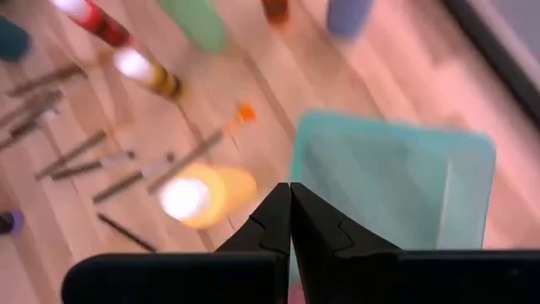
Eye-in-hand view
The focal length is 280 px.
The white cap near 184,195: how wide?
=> 3.4 centimeters.
